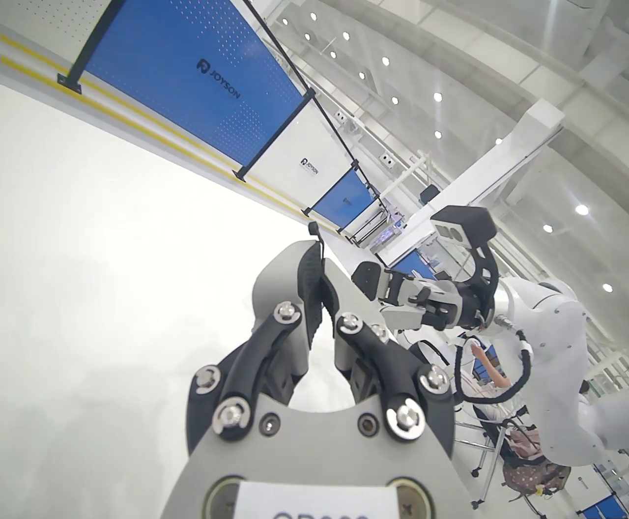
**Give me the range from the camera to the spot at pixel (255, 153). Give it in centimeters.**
I'd say 220.7 centimeters.

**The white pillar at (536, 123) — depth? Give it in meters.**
Roughly 2.900 meters from the viewpoint.

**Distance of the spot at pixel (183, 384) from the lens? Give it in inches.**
Approximately 7.6 inches.

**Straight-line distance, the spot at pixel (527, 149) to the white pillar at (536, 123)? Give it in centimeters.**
About 35.3 centimeters.

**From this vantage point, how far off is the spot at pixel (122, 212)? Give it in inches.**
10.2 inches or so.

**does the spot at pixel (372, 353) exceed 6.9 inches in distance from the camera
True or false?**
False

